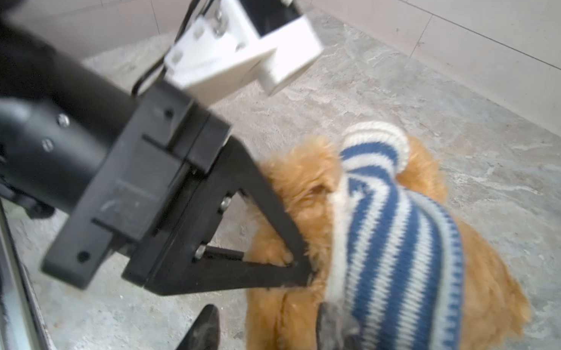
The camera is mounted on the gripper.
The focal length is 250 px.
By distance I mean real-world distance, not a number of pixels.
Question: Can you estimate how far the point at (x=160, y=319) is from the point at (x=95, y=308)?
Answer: 6.3cm

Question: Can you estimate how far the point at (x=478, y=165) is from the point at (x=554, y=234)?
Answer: 10.9cm

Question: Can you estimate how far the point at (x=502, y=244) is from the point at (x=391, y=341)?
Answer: 31.5cm

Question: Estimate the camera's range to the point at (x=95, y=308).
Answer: 23.1cm

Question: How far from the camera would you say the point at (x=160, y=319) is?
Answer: 23.3cm

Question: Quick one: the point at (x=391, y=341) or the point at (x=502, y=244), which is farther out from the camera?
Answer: The point at (x=502, y=244)

